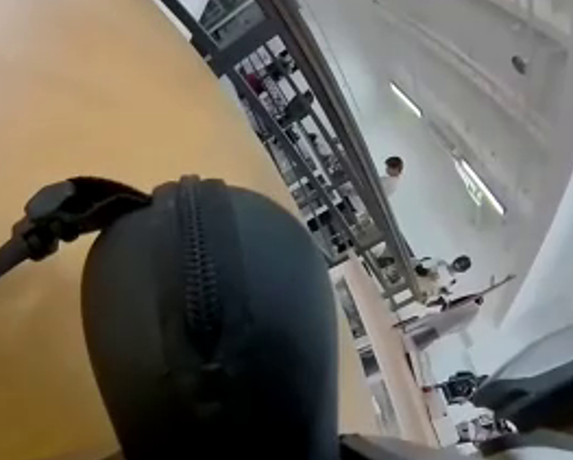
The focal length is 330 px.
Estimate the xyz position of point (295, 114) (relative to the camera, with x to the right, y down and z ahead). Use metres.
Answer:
(0.140, -1.634, 4.642)

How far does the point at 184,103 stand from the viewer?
37.0 centimetres

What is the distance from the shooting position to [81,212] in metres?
0.088

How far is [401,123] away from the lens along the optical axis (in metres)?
5.749

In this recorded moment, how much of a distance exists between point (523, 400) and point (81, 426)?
0.175 meters

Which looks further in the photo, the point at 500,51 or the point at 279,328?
the point at 500,51

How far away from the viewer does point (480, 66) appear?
12.673 ft

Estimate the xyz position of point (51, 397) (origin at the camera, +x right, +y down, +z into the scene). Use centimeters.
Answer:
(-7.4, 5.2, 7.9)

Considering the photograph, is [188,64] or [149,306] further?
[188,64]

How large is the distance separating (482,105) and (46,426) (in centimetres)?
533.6

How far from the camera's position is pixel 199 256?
67mm

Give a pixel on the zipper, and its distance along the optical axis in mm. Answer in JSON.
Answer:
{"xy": [188, 273], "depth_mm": 66}

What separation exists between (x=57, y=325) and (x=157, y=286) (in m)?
0.064

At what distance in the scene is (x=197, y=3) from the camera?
402.8cm

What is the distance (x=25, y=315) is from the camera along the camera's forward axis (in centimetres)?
8.7

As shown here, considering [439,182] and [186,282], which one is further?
[439,182]

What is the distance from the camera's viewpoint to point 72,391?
8.7cm

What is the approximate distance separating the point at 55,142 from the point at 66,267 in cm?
7.3
